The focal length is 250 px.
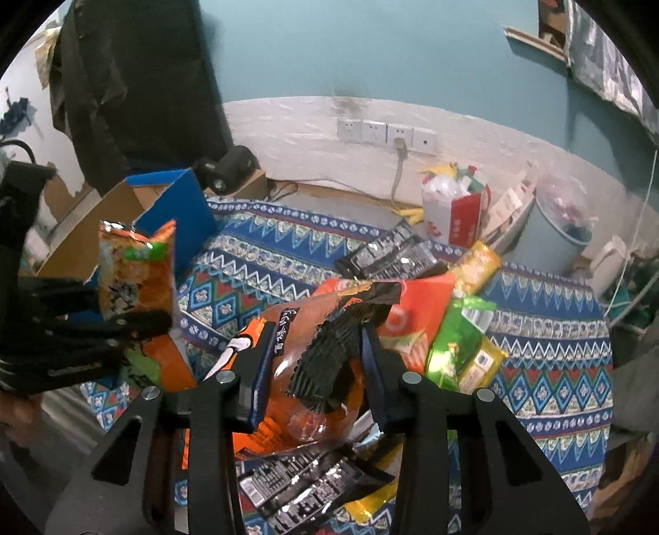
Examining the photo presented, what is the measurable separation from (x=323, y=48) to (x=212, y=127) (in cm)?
53.8

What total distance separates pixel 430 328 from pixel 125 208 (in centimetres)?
53.9

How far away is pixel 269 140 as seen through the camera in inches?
36.03

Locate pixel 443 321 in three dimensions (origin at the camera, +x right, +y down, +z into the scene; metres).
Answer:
(0.097, 0.043, 0.177)

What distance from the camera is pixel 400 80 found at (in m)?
0.56

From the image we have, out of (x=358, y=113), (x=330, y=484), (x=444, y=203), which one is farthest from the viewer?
(x=358, y=113)

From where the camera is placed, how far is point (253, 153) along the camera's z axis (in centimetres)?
99.8

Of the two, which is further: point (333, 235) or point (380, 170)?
point (380, 170)

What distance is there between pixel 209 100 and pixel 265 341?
1042mm

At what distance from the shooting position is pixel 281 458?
159mm

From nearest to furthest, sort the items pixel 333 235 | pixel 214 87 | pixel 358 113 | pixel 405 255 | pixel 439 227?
pixel 405 255
pixel 333 235
pixel 439 227
pixel 358 113
pixel 214 87

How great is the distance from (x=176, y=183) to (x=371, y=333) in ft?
1.01

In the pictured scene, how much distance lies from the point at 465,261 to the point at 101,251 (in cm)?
33.3

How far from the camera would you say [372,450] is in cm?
17.0

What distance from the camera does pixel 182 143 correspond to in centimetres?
76.0

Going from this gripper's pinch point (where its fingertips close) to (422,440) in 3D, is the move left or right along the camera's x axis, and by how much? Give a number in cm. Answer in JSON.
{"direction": "right", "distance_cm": 2.5}

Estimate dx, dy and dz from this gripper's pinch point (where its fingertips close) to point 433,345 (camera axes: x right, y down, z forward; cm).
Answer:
(8.2, 2.1, 3.6)

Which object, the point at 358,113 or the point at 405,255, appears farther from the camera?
the point at 358,113

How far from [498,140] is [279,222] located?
27.50 inches

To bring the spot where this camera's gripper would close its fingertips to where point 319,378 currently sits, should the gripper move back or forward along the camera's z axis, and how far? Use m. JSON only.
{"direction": "back", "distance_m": 0.030}

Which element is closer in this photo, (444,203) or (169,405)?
(169,405)

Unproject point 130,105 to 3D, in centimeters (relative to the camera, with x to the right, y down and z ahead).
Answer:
(-58.3, -49.8, 50.0)

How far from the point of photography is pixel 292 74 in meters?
0.67

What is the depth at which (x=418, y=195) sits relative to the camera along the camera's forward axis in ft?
2.75

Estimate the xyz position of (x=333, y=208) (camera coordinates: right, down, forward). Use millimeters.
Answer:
(55, -220, 954)

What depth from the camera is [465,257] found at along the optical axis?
25.9 centimetres

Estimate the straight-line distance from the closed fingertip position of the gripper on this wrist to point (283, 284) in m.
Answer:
0.18
